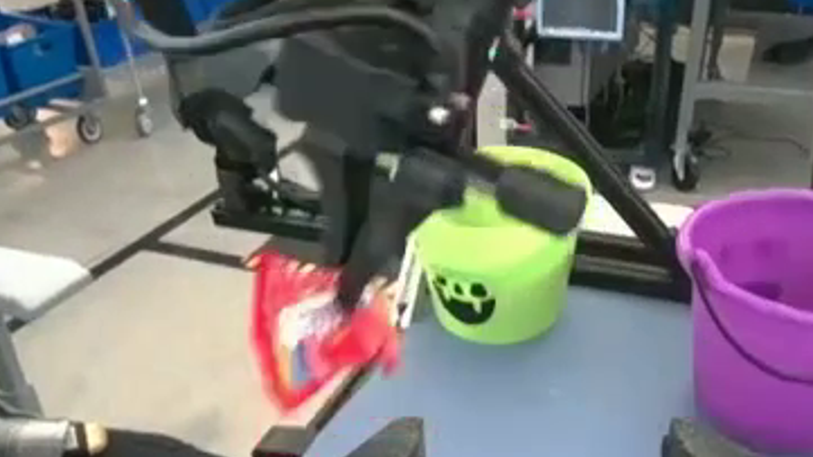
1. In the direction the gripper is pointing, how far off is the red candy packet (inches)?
approx. 8.4 inches
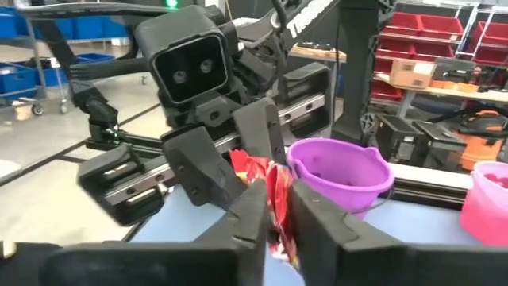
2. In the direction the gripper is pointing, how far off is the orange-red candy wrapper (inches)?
approx. 0.5 inches
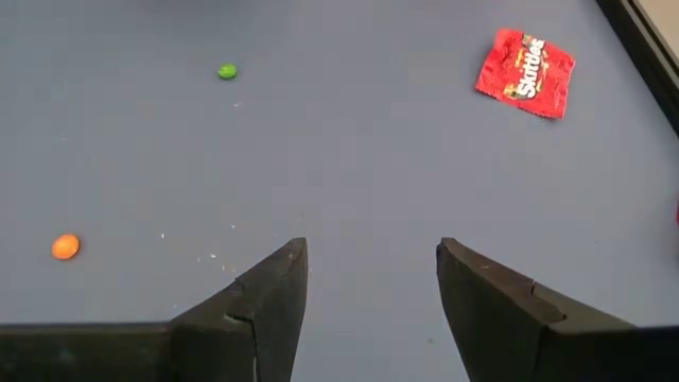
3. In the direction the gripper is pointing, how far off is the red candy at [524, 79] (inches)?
approx. 8.3 inches
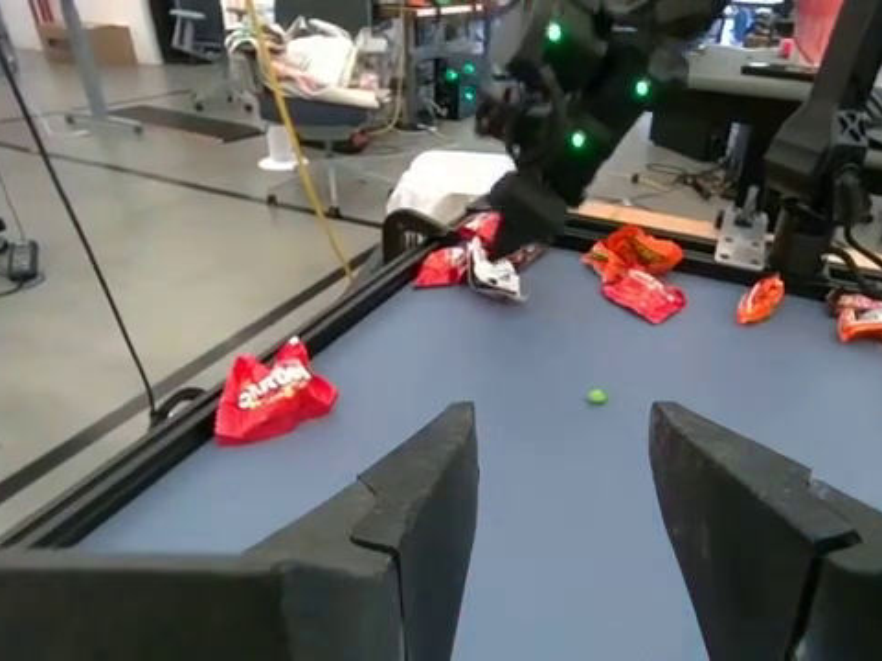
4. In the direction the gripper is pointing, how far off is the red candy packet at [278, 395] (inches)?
approx. 10.2 inches
